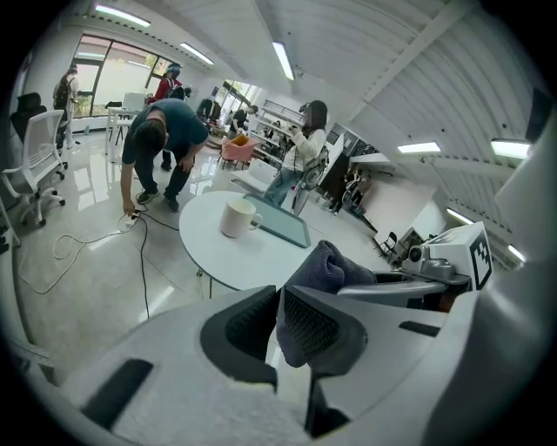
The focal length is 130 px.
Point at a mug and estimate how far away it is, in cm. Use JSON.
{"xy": [238, 214], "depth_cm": 31.7}
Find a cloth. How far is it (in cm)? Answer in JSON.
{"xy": [327, 272], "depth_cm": 10.5}
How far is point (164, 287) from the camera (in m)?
0.61
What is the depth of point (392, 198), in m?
3.90
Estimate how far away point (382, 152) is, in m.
3.28
